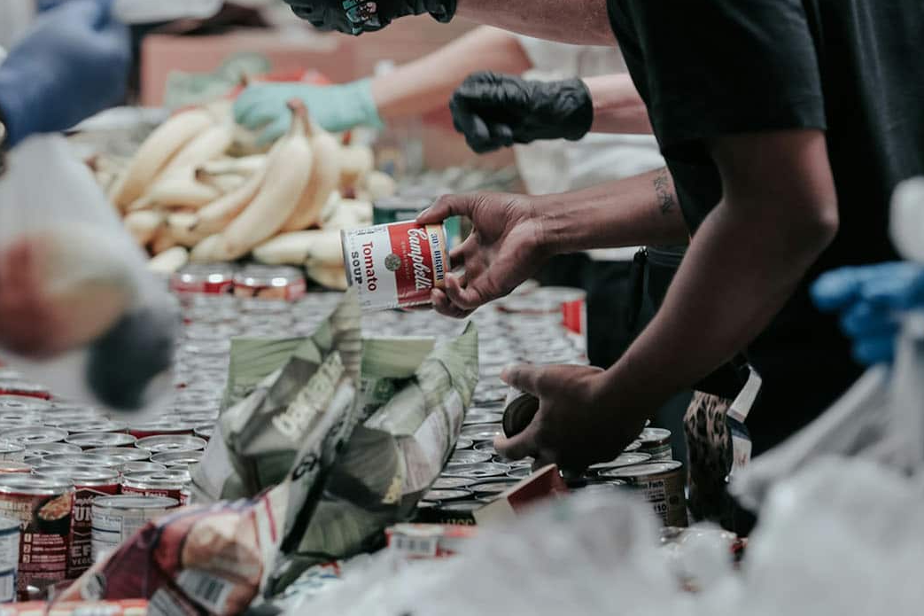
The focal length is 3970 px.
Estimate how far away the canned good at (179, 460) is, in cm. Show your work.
Endpoints: (150, 459), (202, 455)
True size: about 4.9 cm
Apparent size = sqrt((202 - 150)^2 + (459 - 455)^2) = 52 px
Depth = focal length * true size / apparent size = 3970 * 4.9 / 52 = 374.1 cm
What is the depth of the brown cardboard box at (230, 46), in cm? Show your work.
Endpoints: (139, 73), (357, 59)
True size: about 40.4 cm
Apparent size = sqrt((357 - 139)^2 + (73 - 59)^2) = 218 px
Depth = focal length * true size / apparent size = 3970 * 40.4 / 218 = 735.7 cm
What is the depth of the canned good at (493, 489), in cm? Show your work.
Endpoints: (473, 493), (517, 482)
True size: about 4.2 cm
Apparent size = sqrt((517 - 473)^2 + (493 - 482)^2) = 45 px
Depth = focal length * true size / apparent size = 3970 * 4.2 / 45 = 370.5 cm
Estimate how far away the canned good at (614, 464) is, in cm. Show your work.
Endpoints: (585, 474), (648, 453)
True size: about 6.2 cm
Apparent size = sqrt((648 - 585)^2 + (474 - 453)^2) = 66 px
Depth = focal length * true size / apparent size = 3970 * 6.2 / 66 = 372.9 cm
